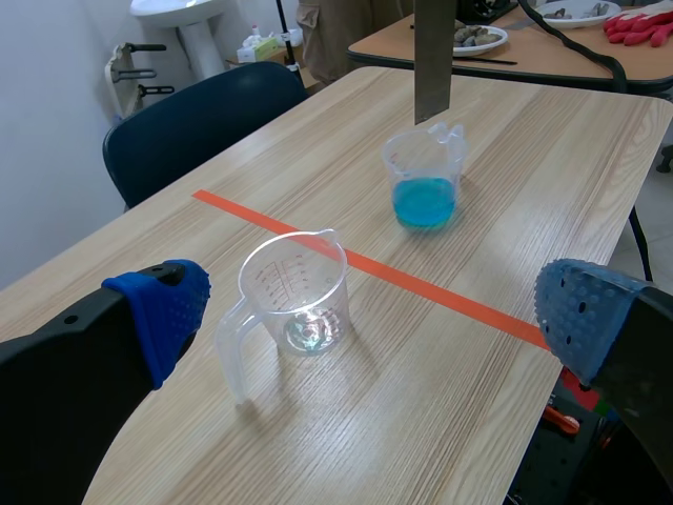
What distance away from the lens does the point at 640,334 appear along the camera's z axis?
0.073 m

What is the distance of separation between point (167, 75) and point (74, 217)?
3.404 ft

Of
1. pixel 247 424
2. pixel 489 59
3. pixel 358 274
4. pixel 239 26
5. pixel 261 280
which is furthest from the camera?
pixel 239 26

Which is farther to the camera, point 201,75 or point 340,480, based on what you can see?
point 201,75

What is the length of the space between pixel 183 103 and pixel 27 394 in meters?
0.798

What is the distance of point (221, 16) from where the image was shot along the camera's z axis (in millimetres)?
2349

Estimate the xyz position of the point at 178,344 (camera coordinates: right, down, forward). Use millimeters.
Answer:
(-40, 20, 101)

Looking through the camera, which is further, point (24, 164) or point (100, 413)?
point (24, 164)

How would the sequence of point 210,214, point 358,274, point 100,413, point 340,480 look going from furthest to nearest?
point 210,214
point 358,274
point 340,480
point 100,413

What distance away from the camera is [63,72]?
1821 mm

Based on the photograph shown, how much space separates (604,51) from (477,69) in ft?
0.776

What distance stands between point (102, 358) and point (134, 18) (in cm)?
263.7

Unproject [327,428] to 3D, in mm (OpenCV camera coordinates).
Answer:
(-10, 136, 335)

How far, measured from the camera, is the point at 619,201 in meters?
0.478

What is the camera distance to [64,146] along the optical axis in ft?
6.167

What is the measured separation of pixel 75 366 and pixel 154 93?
8.907 feet

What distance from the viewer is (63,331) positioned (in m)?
0.071

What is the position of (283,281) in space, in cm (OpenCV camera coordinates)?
(-5.5, 2.0, 40.4)

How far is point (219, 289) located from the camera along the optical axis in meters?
0.474

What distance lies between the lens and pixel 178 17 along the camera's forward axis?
2.186 m

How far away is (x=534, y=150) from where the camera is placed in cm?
57.9

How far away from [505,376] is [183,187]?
21.38 inches

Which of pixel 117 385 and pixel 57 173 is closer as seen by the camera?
pixel 117 385
